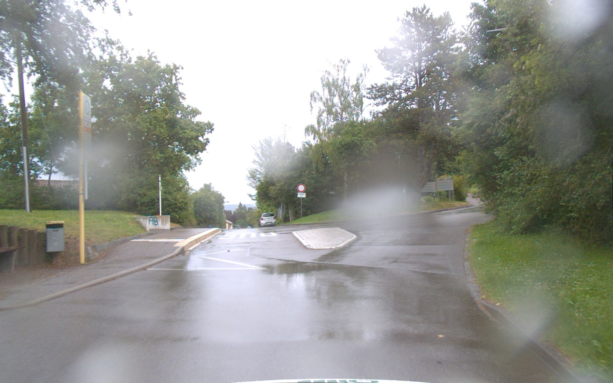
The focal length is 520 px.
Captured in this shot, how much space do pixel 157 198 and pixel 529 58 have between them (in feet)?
71.6

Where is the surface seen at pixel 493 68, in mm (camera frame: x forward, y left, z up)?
(16591, -5845, 3678)

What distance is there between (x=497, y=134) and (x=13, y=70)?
42.8ft

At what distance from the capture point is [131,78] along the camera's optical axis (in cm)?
2908

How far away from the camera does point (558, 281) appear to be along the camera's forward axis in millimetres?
6964

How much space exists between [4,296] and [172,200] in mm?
19508

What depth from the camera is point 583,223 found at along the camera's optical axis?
9.23 m

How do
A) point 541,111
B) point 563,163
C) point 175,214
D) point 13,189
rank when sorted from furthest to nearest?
point 13,189
point 175,214
point 541,111
point 563,163

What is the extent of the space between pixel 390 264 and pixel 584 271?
388 centimetres

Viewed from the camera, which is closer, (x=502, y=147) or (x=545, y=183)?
(x=545, y=183)

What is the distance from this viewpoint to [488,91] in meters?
17.2

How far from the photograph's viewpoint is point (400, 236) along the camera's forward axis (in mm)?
15797

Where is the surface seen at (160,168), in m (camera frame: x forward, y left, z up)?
(30.17, 8.82, 1.11)

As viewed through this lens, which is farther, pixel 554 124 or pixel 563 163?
pixel 554 124

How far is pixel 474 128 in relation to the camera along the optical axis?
54.0 ft

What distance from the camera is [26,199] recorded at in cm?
2897

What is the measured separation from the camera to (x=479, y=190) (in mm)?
17478

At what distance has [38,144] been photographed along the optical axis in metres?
27.3

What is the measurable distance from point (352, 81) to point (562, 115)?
29460mm

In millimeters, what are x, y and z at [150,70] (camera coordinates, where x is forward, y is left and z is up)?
(28258, 8848, 6190)

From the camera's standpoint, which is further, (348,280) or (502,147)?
(502,147)

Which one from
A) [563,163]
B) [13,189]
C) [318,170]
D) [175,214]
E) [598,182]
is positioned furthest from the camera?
[318,170]

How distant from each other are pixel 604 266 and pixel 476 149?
10.2 meters
